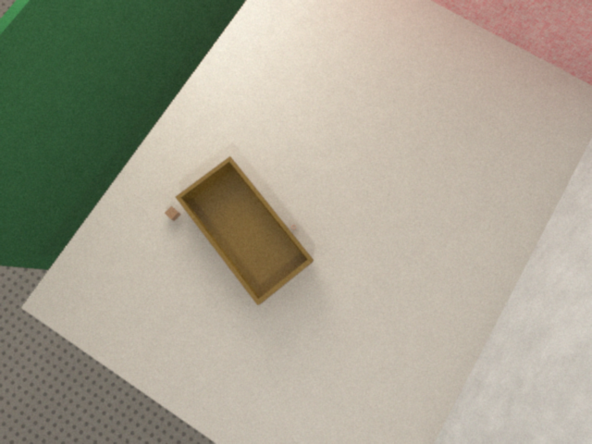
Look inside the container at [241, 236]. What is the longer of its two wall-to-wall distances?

10.1 inches

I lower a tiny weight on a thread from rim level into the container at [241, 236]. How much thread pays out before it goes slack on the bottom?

1.9 inches

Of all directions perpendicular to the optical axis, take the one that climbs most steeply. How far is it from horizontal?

10°

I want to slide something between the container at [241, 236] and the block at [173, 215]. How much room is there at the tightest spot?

0.7 inches

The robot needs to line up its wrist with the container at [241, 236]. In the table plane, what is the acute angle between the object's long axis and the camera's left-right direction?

51°

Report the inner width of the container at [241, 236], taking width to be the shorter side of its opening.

4.8 inches

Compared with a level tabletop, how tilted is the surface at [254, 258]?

0°

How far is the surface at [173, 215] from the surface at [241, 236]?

5.9 inches

